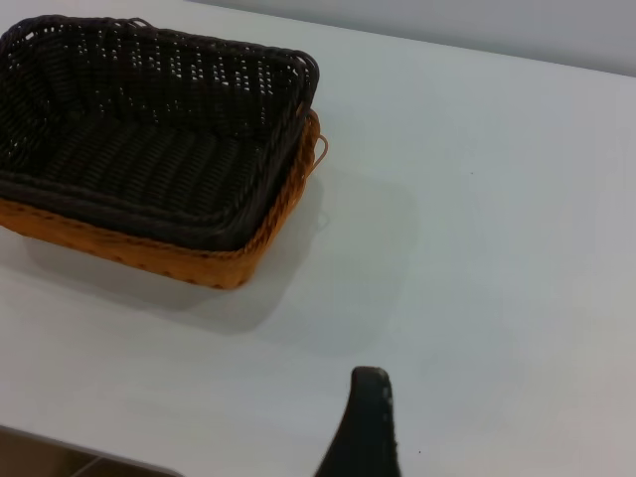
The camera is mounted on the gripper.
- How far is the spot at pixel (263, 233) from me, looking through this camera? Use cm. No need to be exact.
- 49 cm.
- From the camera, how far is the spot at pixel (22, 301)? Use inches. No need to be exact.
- 22 in.
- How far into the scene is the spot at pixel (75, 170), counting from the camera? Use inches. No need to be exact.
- 24 in.
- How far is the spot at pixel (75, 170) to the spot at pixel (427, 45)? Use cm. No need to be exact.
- 48 cm.
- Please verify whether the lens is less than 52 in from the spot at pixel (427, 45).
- Yes.
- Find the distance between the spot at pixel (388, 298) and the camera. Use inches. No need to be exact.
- 22 in.
